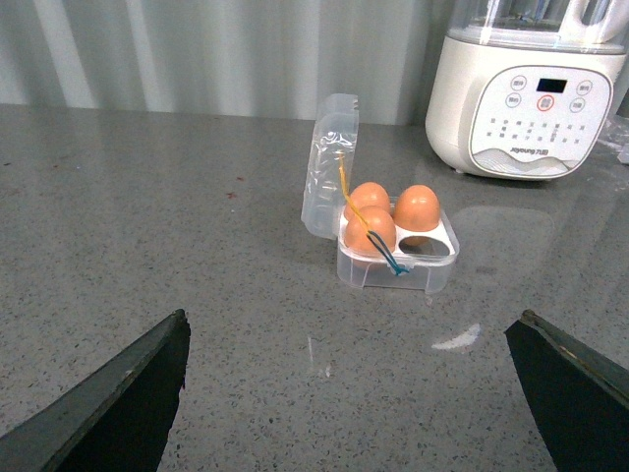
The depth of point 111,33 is 68 cm.
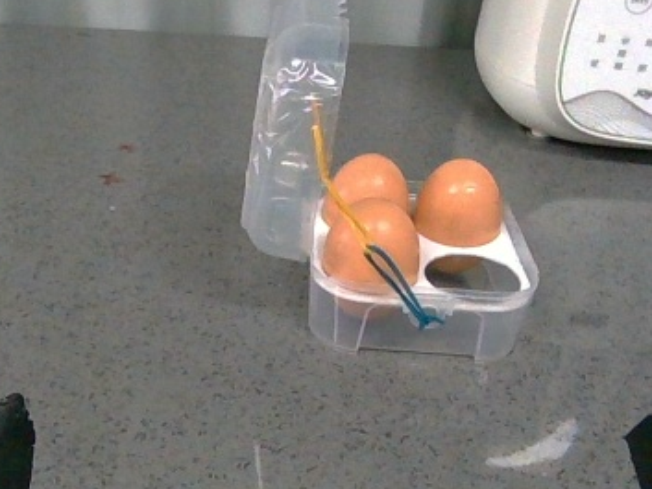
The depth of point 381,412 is 30 cm.
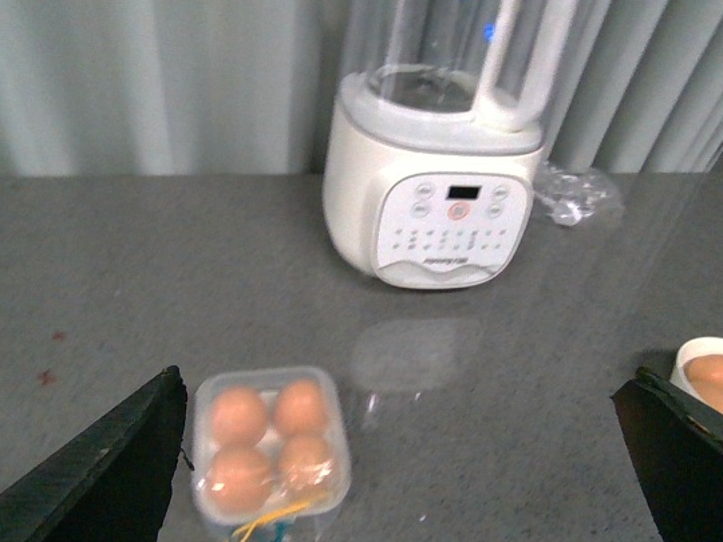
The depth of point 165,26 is 60 cm.
